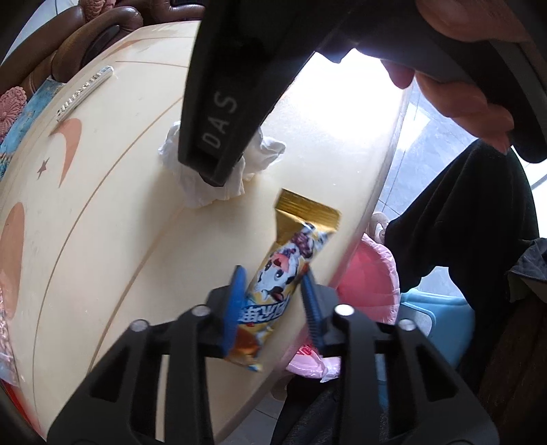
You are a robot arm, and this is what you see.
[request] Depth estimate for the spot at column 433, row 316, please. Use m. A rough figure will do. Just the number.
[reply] 0.37
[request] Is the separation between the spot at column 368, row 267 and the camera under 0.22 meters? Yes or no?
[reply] No
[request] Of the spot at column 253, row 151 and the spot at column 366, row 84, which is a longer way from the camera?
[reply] spot at column 366, row 84
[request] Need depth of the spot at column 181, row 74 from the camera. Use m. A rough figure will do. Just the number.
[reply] 0.21
